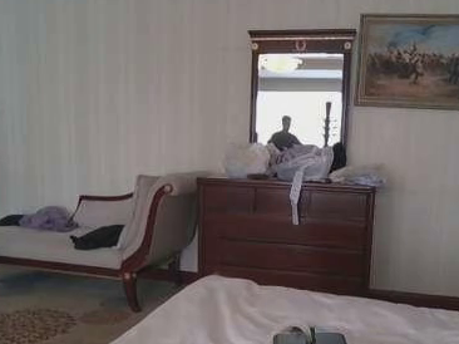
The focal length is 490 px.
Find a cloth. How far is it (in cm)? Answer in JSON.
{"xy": [52, 217], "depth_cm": 382.6}
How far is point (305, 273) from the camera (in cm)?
323.5
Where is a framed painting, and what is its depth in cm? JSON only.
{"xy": [419, 60], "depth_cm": 333.2}
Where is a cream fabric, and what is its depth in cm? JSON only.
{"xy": [15, 242], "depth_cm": 344.4}
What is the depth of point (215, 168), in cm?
378.5
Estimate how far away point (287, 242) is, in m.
3.230
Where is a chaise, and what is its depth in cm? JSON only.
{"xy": [157, 215], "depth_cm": 313.7}
